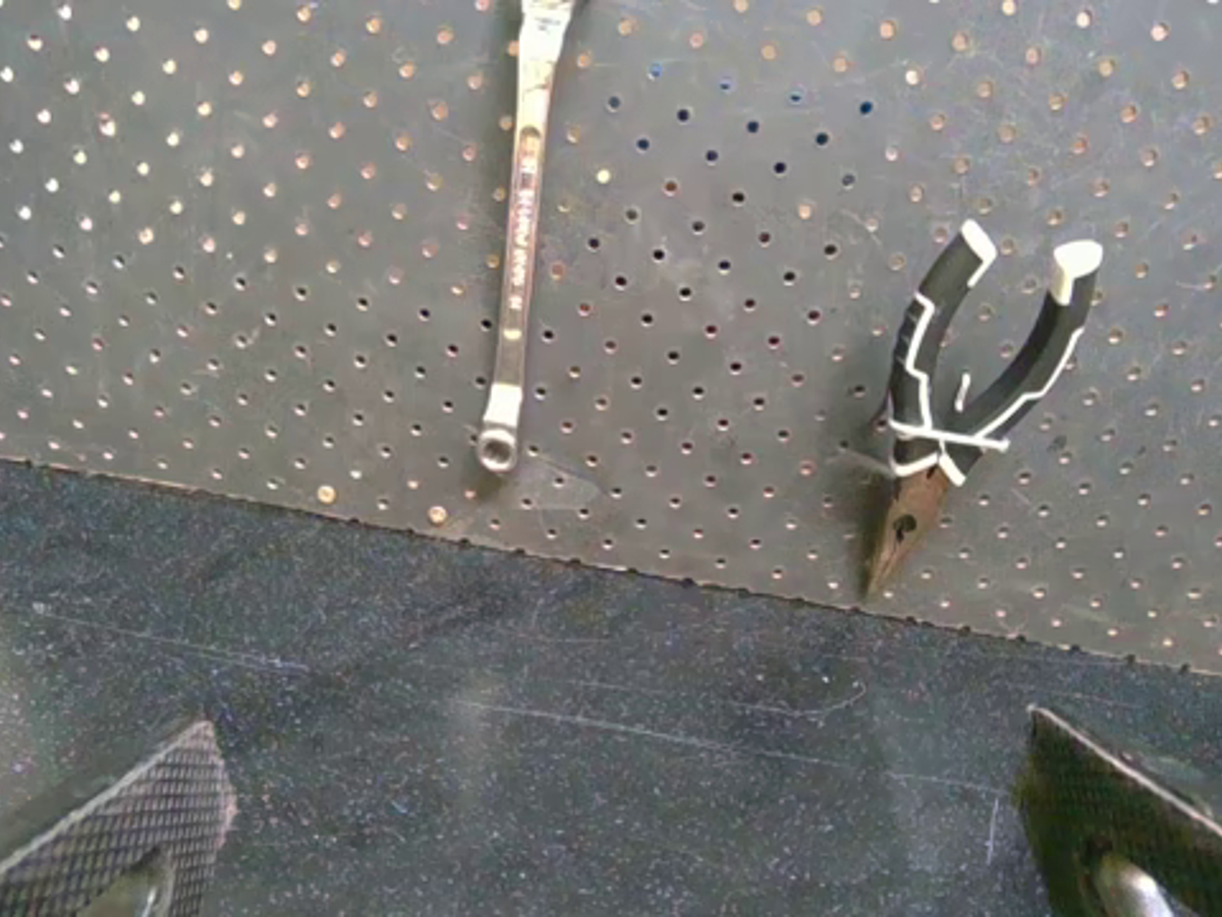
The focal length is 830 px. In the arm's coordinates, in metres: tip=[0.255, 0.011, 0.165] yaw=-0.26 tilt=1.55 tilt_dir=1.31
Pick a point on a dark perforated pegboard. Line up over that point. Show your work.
Dark perforated pegboard: at (189, 255)
Where the gripper would land: below the image
Offset right in the image ≈ -0.184 m
Offset up in the image ≈ 0.256 m
Image right, in the arm's axes = (cos(yaw), sin(yaw)) = (cos(-0.26), sin(-0.26)) = (0.966, -0.257)
Image up, in the arm's axes = (-sin(yaw), cos(yaw)) = (0.257, 0.966)
Move = offset right * image right + offset up * image up = -0.184 * (0.966, -0.257) + 0.256 * (0.257, 0.966) = (-0.112, 0.295) m
Goal = tip + move = (0.255, 0.011) + (-0.112, 0.295) = (0.143, 0.306) m
Distance to move = sqrt((-0.112)^2 + 0.295^2) = 0.316 m
Lined up before the move (within 0.02 m)? 0.316 >= 0.02, so no
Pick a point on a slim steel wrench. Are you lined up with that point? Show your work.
Slim steel wrench: at (515, 230)
Where the gripper would land: below the image
Offset right in the image ≈ -0.052 m
Offset up in the image ≈ 0.251 m
Image right, in the arm's axes = (cos(yaw), sin(yaw)) = (cos(-0.26), sin(-0.26)) = (0.966, -0.257)
Image up, in the arm's axes = (-sin(yaw), cos(yaw)) = (0.257, 0.966)
Move = offset right * image right + offset up * image up = -0.052 * (0.966, -0.257) + 0.251 * (0.257, 0.966) = (0.014, 0.256) m
Goal = tip + move = (0.255, 0.011) + (0.014, 0.256) = (0.269, 0.267) m
Distance to move = sqrt(0.014^2 + 0.256^2) = 0.256 m
Lined up (within 0.02 m)? 0.256 >= 0.02, so no
